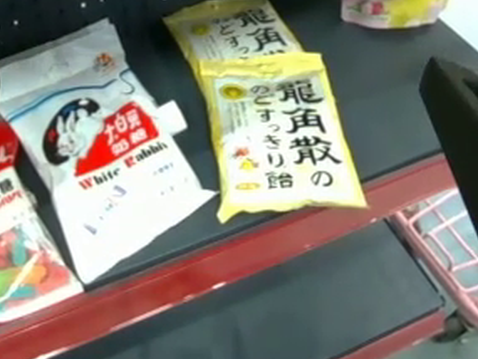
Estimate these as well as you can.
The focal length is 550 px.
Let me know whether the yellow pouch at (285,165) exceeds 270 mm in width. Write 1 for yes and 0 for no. 0
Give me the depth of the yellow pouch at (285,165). ~497 mm
